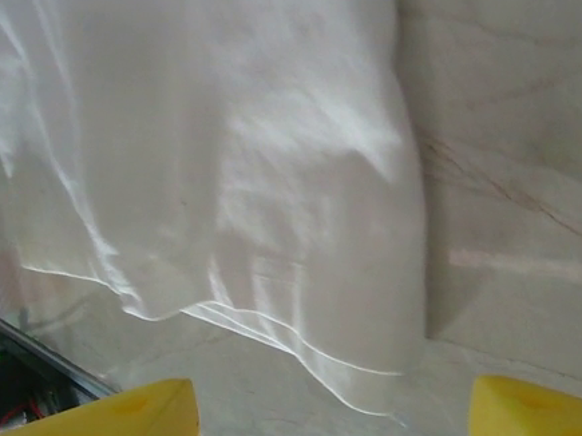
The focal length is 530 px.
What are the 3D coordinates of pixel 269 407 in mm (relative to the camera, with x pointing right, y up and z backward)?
(-8, -74, -208)

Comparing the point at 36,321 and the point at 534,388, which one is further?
the point at 36,321

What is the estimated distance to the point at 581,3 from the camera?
0.290ft

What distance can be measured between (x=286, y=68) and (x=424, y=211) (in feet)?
0.175

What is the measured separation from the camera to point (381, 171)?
0.428ft

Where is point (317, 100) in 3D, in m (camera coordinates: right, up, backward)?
(0.007, 0.031, -0.137)

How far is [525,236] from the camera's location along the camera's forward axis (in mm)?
110

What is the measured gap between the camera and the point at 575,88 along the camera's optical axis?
0.093 meters

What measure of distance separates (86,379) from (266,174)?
0.908 ft

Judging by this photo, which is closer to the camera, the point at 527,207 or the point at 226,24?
the point at 527,207

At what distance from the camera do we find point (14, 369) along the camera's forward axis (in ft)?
1.481

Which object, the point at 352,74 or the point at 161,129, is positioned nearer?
the point at 352,74

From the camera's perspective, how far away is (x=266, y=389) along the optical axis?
0.205m

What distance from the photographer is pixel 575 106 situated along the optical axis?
0.094m

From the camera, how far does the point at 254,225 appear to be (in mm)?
175

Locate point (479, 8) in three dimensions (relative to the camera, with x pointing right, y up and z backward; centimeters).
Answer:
(3.8, 4.2, -10.1)

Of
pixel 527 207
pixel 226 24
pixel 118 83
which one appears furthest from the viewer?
pixel 118 83

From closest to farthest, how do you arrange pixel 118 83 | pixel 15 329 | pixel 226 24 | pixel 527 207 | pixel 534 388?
pixel 534 388 < pixel 527 207 < pixel 226 24 < pixel 118 83 < pixel 15 329

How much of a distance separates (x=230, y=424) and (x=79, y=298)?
0.461 feet

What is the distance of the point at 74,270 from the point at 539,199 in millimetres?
260

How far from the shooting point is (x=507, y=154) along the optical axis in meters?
0.107

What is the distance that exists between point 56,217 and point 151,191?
0.443 feet

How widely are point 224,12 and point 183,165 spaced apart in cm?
5.8
